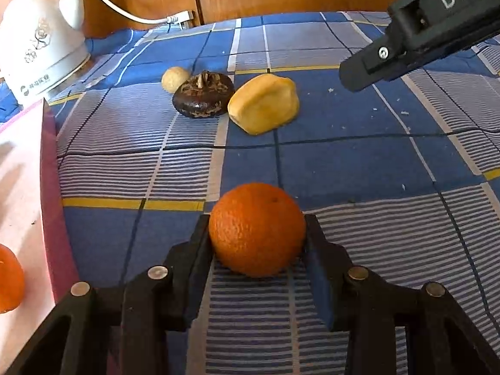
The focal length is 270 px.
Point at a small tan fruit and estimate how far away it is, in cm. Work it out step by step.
Pixel: (174, 78)
Edges: (162, 88), (184, 68)
Span in pixels = √((184 − 162)² + (88 − 68)²) = 30 px
Actual span ≈ 2.6 cm
Distance = focal length × actual span ÷ span in pixels = 270 × 2.6 ÷ 30 = 23.4 cm
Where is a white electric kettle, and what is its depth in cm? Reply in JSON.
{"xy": [41, 45], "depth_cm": 24.3}
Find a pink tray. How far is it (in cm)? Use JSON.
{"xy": [30, 163], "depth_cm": 17.6}
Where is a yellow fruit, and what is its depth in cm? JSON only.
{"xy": [263, 109], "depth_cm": 17.7}
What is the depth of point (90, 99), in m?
0.24
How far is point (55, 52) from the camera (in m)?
0.27
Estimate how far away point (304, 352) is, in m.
0.08
